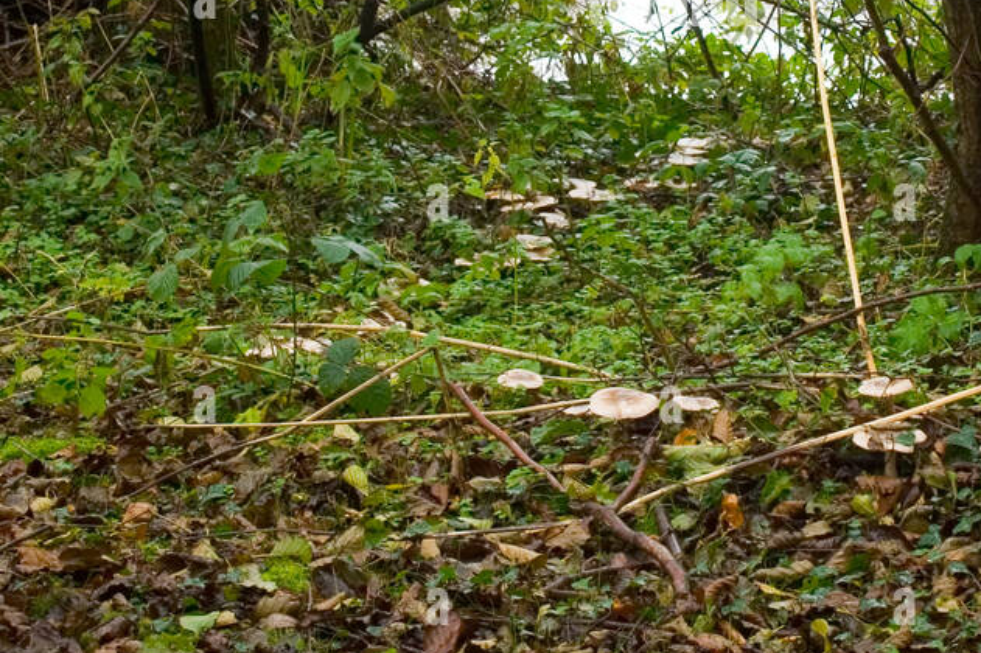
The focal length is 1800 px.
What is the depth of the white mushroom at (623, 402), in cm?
394.3
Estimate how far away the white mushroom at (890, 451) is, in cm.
396.9
